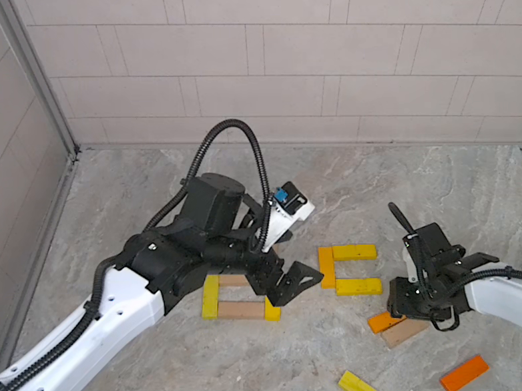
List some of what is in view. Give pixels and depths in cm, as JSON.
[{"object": "natural wood block", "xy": [229, 309], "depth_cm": 94.3}]
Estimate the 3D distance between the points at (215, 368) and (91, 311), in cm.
46.8
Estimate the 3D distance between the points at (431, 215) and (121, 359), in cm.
70.2
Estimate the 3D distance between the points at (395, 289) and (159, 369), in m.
0.442
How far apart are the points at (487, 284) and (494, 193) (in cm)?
56.7
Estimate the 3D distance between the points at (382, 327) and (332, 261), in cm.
16.2
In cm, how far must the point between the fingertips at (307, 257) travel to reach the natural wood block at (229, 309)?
28.7
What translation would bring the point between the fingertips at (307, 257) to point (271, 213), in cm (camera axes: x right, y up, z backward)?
-5.1, 7.1, 10.6
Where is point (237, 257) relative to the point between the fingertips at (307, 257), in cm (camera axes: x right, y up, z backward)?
-9.4, 1.6, 10.7
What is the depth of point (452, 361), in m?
0.891
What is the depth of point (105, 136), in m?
1.228
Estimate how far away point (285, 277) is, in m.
0.639
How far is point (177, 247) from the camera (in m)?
0.553
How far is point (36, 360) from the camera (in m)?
0.438
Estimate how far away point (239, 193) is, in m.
0.586
